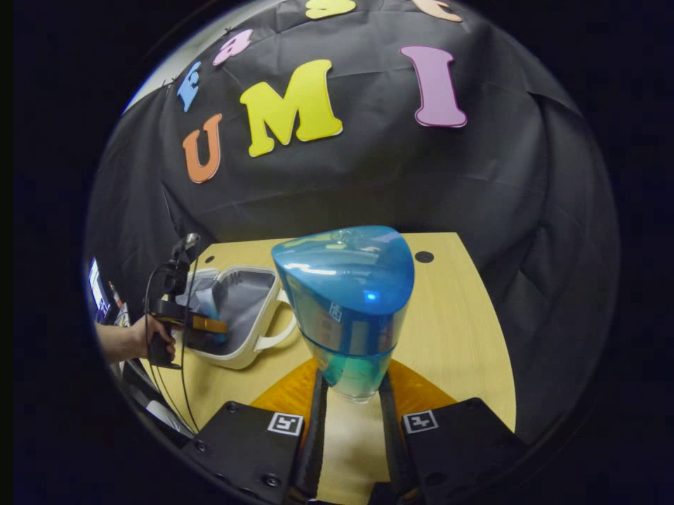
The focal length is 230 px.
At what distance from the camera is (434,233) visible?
0.792 metres

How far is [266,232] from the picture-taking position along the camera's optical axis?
2.995 ft

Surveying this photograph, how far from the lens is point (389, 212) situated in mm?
777

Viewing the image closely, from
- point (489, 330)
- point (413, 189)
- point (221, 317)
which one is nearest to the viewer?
point (489, 330)

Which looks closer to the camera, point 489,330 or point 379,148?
point 489,330

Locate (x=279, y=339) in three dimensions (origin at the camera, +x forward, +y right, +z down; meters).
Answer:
(0.404, -0.114, 0.187)

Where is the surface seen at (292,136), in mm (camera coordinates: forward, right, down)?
(666, -150, -440)

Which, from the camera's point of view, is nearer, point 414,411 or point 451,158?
point 414,411

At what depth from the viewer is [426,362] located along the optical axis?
349 millimetres

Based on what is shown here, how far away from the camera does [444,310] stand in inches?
17.73

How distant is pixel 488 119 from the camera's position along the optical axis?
1.664 feet

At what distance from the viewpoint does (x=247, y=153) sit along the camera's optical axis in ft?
2.375

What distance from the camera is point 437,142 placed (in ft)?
1.968

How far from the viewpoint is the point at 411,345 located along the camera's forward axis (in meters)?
0.391

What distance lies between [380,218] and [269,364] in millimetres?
628

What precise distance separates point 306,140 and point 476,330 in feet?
2.500

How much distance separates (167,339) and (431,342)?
528 millimetres

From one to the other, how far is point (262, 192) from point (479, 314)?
0.811 m

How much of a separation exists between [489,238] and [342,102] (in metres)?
0.766

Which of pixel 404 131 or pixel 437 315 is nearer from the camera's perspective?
pixel 437 315

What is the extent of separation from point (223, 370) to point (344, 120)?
2.728 ft

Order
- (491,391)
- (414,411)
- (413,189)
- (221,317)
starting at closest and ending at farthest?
(414,411) < (491,391) < (221,317) < (413,189)

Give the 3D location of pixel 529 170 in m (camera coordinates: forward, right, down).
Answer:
(0.559, 0.677, -0.361)
